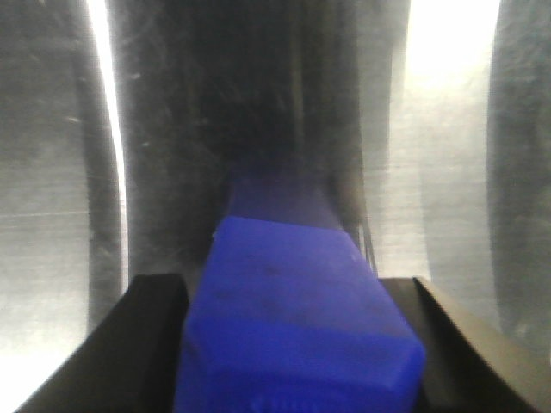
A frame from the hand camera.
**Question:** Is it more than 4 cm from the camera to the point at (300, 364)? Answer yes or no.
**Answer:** Yes.

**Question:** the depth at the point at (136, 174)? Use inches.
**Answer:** Approximately 5.1 in.

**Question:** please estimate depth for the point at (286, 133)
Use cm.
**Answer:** Approximately 12.9 cm.

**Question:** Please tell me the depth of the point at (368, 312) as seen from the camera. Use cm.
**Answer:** Approximately 7.3 cm.

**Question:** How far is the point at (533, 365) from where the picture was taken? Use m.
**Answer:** Approximately 0.070 m.

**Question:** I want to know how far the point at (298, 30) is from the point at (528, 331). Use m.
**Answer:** Approximately 0.125 m.

